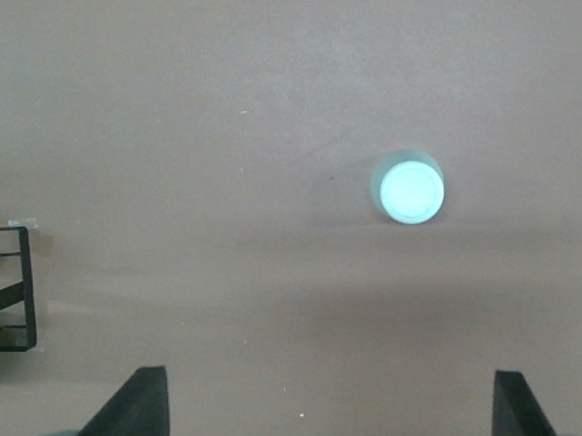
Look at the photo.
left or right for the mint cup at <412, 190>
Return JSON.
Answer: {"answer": "right"}
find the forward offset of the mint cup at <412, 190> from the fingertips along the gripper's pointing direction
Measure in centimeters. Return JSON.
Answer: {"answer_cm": 32.3}
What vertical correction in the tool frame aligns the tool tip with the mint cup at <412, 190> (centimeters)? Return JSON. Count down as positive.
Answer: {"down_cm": -1.6}
